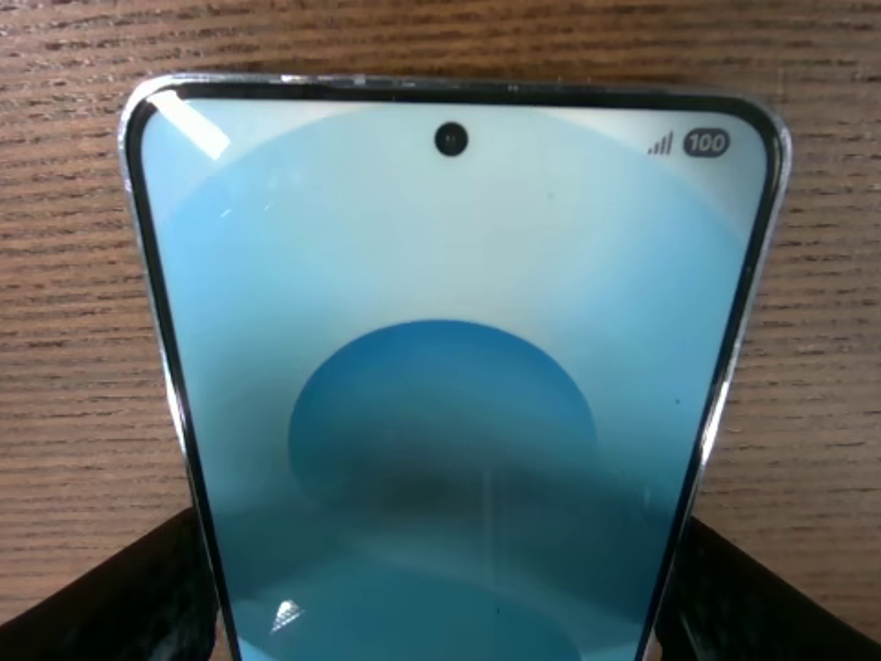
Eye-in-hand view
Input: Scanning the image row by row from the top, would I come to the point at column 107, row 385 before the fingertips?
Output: Yes.
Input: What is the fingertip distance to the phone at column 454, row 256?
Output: The fingertips are 0.051 metres from the phone at column 454, row 256.
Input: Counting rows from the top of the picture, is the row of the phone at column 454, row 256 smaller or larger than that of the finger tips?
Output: The row number is smaller for the phone at column 454, row 256.
